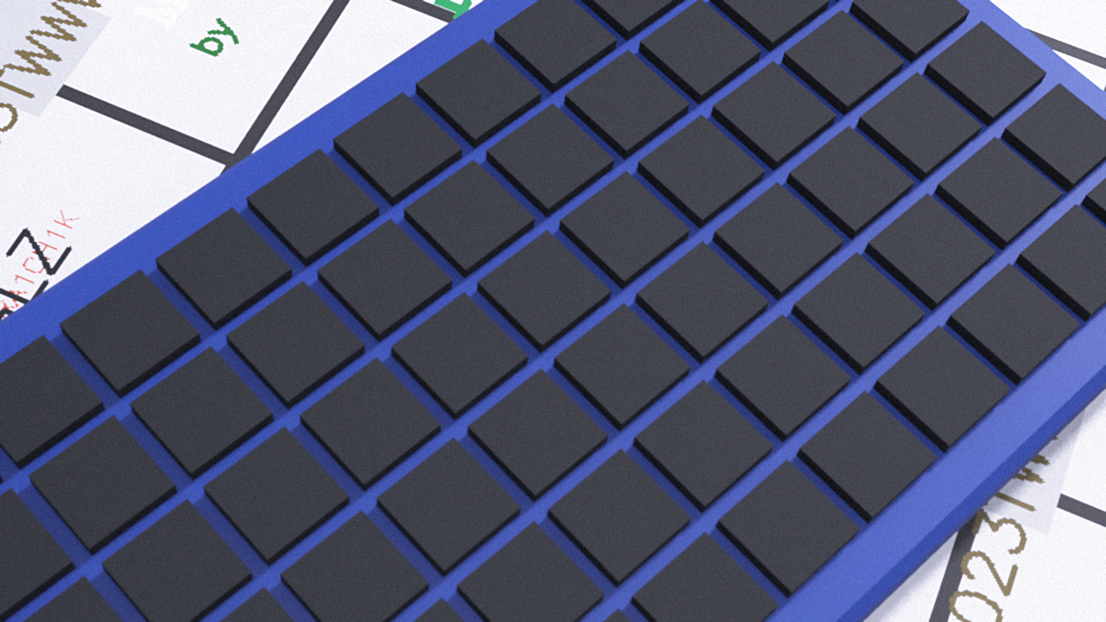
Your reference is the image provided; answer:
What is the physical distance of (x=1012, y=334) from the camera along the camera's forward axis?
28.9 cm

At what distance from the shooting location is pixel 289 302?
282 millimetres

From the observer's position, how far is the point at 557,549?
10.39 inches

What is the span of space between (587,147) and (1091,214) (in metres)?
0.09

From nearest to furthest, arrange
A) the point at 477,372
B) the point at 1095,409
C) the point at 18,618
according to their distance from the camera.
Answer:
the point at 18,618
the point at 477,372
the point at 1095,409

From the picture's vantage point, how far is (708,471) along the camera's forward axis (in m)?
0.27

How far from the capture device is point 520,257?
29.0 cm

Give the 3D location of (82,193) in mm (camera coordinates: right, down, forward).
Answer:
(-85, -21, 309)

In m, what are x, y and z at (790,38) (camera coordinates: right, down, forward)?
(0.045, -0.051, 0.321)

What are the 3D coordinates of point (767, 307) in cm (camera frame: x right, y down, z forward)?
(3.7, -0.1, 29.2)

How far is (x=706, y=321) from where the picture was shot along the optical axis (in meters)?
0.29

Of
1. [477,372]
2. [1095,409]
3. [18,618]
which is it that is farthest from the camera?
[1095,409]

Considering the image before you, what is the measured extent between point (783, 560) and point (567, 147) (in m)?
0.08

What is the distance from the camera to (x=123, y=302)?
0.28m

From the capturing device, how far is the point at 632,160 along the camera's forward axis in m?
0.30

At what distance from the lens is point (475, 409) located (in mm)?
278

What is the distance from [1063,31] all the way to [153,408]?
19.7 cm

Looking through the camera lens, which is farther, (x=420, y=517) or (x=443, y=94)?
(x=443, y=94)

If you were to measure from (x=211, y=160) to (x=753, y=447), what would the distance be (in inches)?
4.51

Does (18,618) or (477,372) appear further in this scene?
(477,372)

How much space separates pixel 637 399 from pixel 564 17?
0.260ft

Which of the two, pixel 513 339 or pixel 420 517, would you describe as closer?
pixel 420 517

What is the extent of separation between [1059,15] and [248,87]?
0.16m
